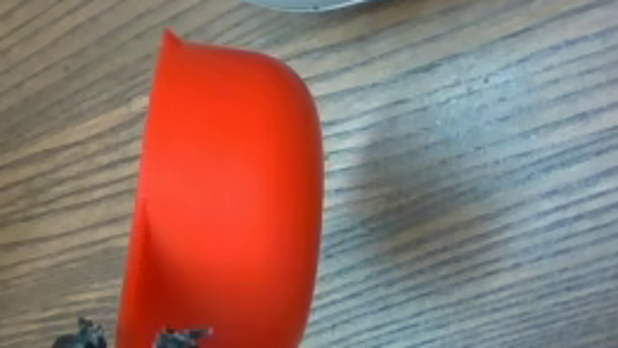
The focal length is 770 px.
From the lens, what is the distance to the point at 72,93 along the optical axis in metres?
0.32

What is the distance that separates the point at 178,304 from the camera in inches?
4.43

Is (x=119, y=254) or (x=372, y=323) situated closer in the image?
(x=372, y=323)

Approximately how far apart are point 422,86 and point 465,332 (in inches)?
3.24

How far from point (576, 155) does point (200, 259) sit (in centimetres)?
18.2

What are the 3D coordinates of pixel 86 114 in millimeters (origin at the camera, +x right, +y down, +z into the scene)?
(-93, -24, 313)

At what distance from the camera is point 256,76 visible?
12.9 cm

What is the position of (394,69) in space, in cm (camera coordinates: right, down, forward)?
(2.9, -3.7, 28.1)

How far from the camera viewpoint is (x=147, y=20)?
30.8 cm

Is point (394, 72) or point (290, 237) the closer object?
point (290, 237)

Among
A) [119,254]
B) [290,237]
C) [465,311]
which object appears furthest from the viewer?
[119,254]

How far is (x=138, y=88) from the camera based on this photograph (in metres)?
0.31

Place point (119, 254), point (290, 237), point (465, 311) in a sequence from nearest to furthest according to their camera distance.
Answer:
1. point (290, 237)
2. point (465, 311)
3. point (119, 254)

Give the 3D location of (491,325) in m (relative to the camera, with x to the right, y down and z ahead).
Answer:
(0.056, 0.048, 0.269)

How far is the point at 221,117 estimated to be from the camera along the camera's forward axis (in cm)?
11.9

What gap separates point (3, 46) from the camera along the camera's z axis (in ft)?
1.07

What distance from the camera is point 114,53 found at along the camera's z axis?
12.26 inches

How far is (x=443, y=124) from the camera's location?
27.6 centimetres

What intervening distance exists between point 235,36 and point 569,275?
0.14m

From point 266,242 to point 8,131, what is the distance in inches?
9.57

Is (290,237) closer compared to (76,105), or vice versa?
(290,237)

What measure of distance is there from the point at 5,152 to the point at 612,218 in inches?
9.17

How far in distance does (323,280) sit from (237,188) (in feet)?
0.57
